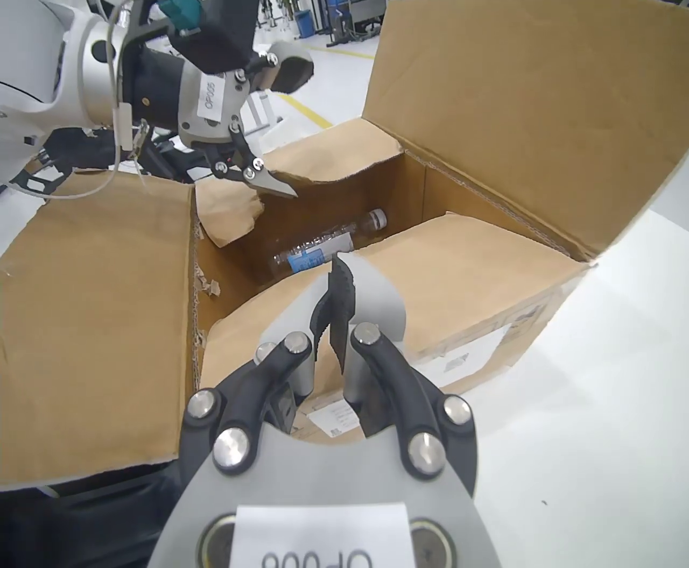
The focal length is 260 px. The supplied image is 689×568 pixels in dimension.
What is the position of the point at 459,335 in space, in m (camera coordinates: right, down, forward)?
(0.069, 0.032, 0.137)

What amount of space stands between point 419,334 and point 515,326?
7.3cm

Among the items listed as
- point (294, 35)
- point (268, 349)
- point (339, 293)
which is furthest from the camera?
point (294, 35)

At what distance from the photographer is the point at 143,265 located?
19.6 centimetres

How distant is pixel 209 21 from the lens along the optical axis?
0.375 feet

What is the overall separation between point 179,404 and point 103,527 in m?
0.666

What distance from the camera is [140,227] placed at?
0.732ft

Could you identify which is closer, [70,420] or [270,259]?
[70,420]

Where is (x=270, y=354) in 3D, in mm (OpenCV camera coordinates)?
(-19, 25, 82)

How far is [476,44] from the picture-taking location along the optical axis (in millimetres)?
177

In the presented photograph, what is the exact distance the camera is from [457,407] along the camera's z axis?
0.069 m

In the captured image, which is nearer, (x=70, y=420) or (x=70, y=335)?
(x=70, y=420)

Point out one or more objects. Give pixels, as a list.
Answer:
- clear plastic bottle (324, 248)

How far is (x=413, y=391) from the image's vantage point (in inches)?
2.76

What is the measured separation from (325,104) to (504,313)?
9.981 ft

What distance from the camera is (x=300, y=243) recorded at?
368 millimetres

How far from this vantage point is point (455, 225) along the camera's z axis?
0.660 feet

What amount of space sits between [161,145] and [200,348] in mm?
2309
